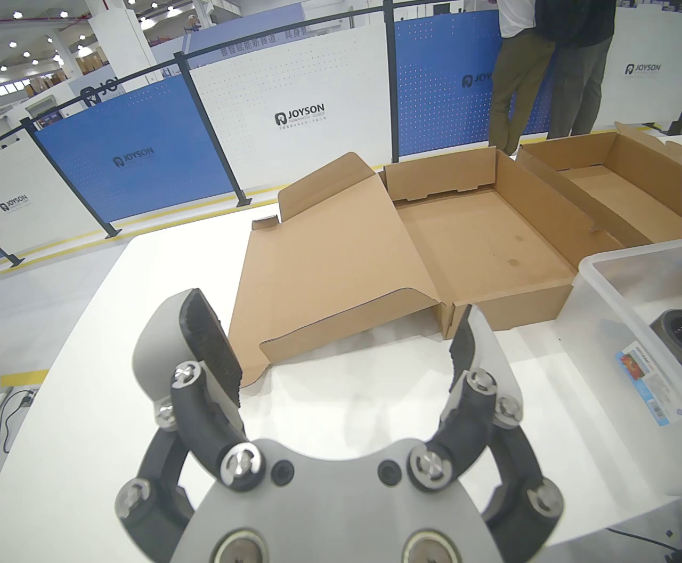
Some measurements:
Prompt: Check the photo: how much farther is pixel column 279, row 117 than pixel column 476, row 210 (feet)?
Response: Roughly 5.2 feet

Prompt: the depth at pixel column 319, row 155 (feet)?
Response: Roughly 7.4 feet

Prompt: So which is further, pixel column 518, row 323 or pixel column 131, row 130?
Response: Pixel column 131, row 130

Prompt: Please tell me the depth of pixel column 479, row 75 as seen from the camera. In feet, please.
Response: Roughly 6.2 feet

Prompt: Could you check if pixel column 116, row 468 is closer to the camera than 0.6 feet?
Response: Nope

Prompt: What is the true 3D distance from pixel column 518, row 323 to pixel column 279, row 117 (feet)?
Response: Roughly 7.8 feet

Prompt: How long would a straight line from pixel column 131, row 130 to pixel column 479, row 75 be (feet)?
Response: Roughly 9.3 feet

